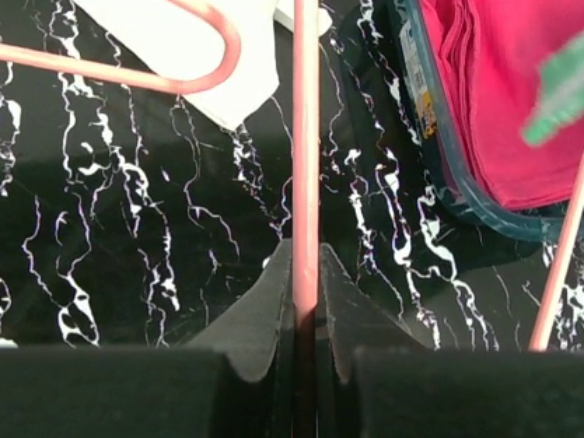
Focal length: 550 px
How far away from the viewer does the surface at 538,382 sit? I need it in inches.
approx. 1.3 inches
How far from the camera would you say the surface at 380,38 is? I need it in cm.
approx. 60.0 centimetres
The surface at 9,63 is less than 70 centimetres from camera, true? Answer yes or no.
yes
